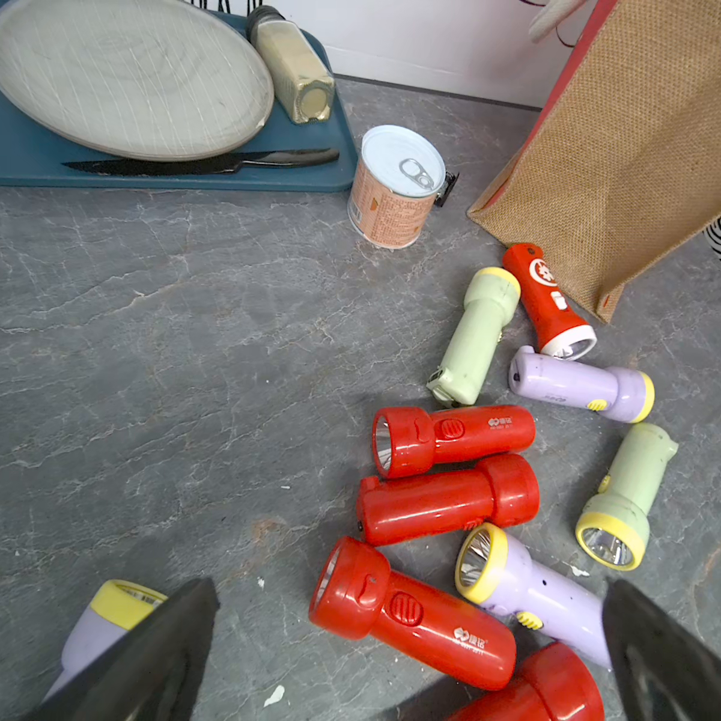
> Ranking the objects by how close they appear to the image's bottom edge, closest first, does the red flashlight at (x=419, y=439) rank above the pale green flashlight at (x=494, y=289)?
yes
> A horizontal line sweeps up the photo from the bottom edge. Which of the pale green flashlight at (x=494, y=289) or the red flashlight at (x=419, y=439) does it touch first?
the red flashlight
> Which sideways nudge to the pale green flashlight at (x=494, y=289) is the risky one with the lilac flashlight at (x=614, y=392) nearby, left or right from the camera's view?
right
> Reading the image from right to left, which do you come to first, the lilac flashlight at (x=614, y=392) or the red flashlight at (x=419, y=439)?
the lilac flashlight
> To grab the pale green flashlight at (x=494, y=289), should the gripper move toward the left or right side of the image?
right
